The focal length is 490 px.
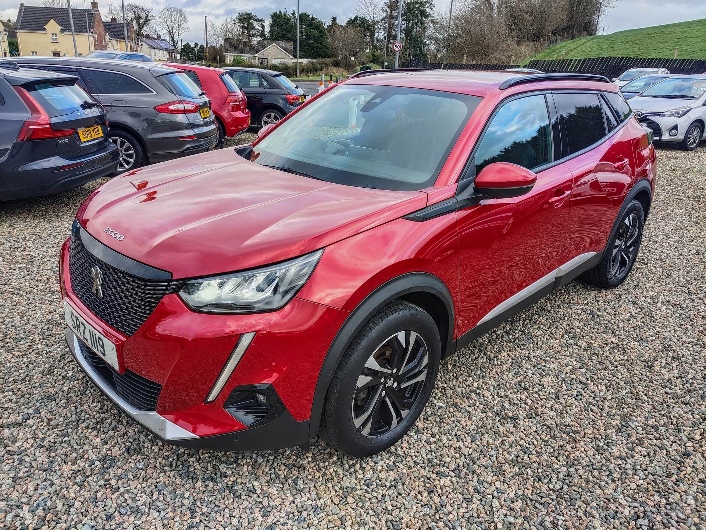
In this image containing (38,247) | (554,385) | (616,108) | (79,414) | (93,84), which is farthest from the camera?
(93,84)

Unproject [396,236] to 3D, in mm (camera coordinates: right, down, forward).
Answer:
(186, -125, 2121)

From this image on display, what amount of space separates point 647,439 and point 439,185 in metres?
1.76

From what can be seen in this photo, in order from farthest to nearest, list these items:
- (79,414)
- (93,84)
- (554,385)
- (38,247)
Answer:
(93,84)
(38,247)
(554,385)
(79,414)

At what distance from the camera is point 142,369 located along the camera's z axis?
192cm

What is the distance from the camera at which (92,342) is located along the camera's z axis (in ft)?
6.93

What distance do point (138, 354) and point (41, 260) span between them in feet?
10.5

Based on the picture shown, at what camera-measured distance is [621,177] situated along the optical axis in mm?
3787

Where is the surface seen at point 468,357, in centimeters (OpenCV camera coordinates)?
(77, 61, 325)

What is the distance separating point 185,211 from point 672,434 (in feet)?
9.10

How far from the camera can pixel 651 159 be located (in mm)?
4328

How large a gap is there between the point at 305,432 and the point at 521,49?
45654 millimetres

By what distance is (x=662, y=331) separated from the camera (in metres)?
3.74

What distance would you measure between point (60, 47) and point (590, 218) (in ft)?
280

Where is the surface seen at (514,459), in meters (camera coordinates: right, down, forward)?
(0.80, 0.96, 2.43)

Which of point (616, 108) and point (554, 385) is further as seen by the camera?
point (616, 108)

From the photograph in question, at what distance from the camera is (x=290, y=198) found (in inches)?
89.7

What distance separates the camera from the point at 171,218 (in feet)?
6.89

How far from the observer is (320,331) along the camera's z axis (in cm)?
188

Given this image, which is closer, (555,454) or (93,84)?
(555,454)

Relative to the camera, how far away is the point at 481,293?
2699 mm

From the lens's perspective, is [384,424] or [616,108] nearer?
[384,424]

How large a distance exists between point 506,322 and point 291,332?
2.38 metres
